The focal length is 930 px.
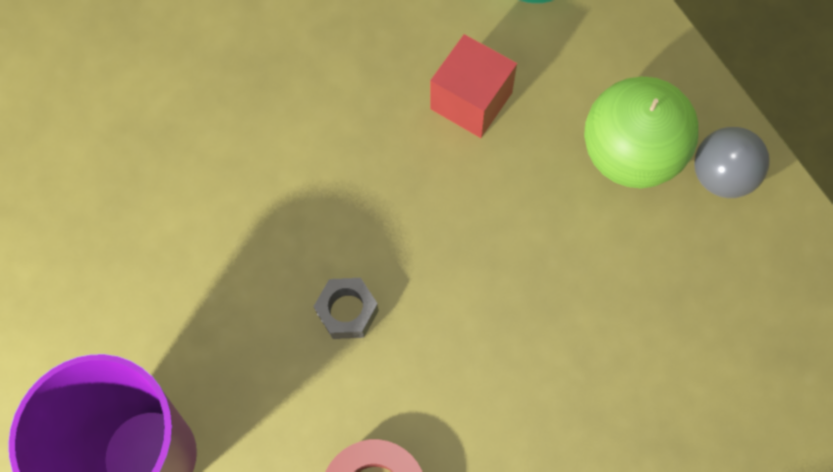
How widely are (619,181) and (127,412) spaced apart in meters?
0.313

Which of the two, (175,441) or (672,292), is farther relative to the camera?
(672,292)

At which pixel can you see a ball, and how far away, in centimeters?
[732,162], 53.8 centimeters

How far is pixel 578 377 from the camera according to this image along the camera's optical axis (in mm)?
540

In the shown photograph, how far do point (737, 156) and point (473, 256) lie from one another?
0.535 feet

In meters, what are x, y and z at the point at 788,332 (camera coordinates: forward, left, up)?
(0.545, -0.218, -0.057)

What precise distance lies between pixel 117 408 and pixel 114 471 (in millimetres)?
39

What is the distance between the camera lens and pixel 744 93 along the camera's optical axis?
0.597m

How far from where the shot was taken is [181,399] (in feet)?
1.772

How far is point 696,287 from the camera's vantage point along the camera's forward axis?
0.556m

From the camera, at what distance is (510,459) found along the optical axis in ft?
1.722

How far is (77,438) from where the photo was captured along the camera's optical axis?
495 mm

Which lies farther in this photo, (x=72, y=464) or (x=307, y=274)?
(x=307, y=274)

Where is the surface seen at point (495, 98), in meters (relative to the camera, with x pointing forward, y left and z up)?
(0.565, -0.048, 0.083)

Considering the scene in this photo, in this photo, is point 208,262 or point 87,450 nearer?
point 87,450

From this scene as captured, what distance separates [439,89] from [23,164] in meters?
0.269

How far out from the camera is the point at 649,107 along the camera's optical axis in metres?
0.528

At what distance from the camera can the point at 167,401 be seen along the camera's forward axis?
44.5 centimetres
